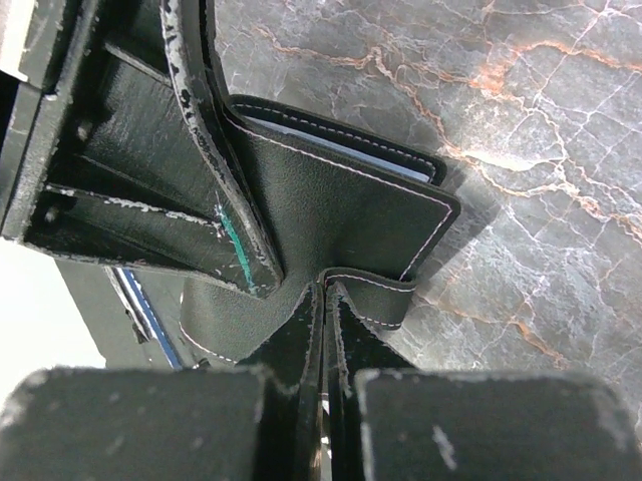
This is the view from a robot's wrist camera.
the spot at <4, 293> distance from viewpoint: 32.3 cm.
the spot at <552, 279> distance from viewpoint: 14.1 cm.
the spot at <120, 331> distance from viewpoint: 25.3 cm.
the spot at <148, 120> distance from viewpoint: 11.3 cm.
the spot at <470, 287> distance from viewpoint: 15.5 cm.
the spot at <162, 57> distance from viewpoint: 9.8 cm.
